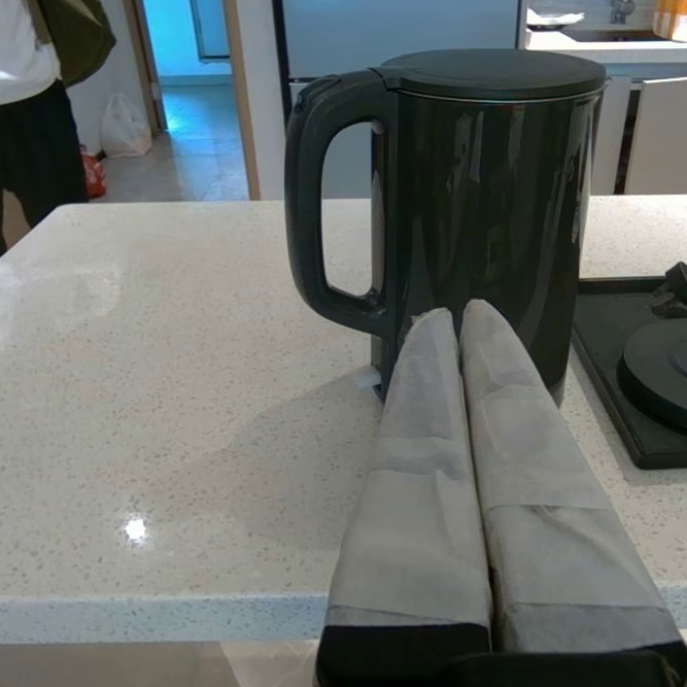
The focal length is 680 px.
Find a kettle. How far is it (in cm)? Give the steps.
Location: (476, 206)
Edges: (284, 222), (584, 222)
Size in the image = 584 − 284 = 300 px
True size ≈ 17.3 cm
Depth = focal length × true size / size in the image = 680 × 17.3 / 300 = 39.2 cm
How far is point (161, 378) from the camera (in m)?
0.530
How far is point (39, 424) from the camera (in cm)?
48.5
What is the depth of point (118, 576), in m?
0.375
